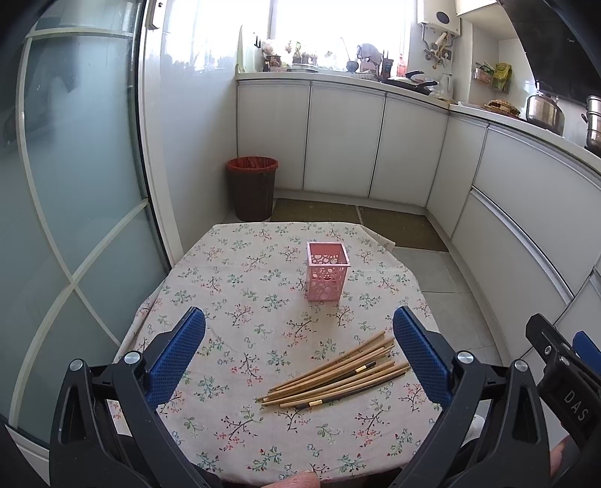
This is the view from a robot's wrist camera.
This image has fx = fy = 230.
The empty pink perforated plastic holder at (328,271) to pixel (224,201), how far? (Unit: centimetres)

91.9

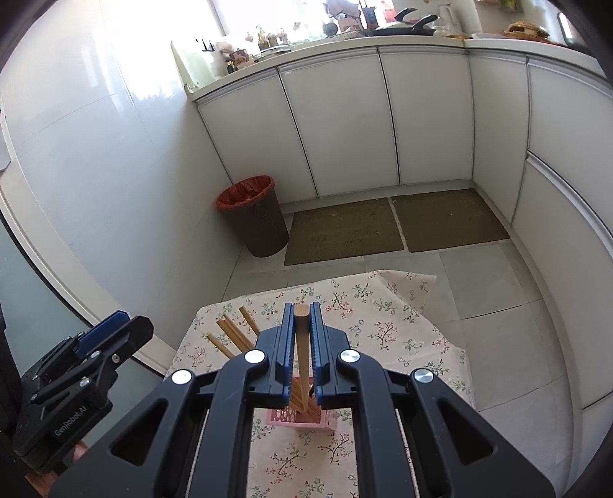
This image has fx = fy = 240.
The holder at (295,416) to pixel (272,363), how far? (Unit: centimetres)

29.9

